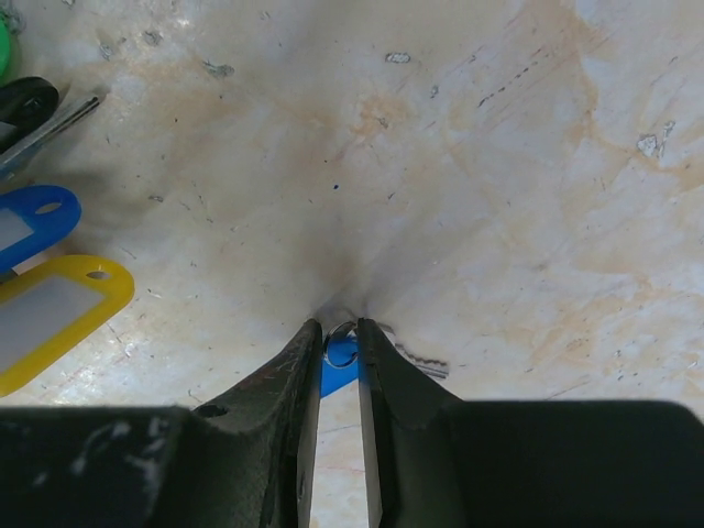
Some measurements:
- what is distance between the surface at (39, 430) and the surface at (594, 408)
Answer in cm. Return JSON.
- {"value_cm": 4.3}
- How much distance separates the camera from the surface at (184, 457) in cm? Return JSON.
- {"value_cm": 3.2}
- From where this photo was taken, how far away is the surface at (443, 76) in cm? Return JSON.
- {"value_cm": 10.9}
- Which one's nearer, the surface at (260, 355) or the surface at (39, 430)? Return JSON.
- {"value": "surface at (39, 430)"}
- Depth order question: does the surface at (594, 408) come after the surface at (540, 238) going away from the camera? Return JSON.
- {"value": false}
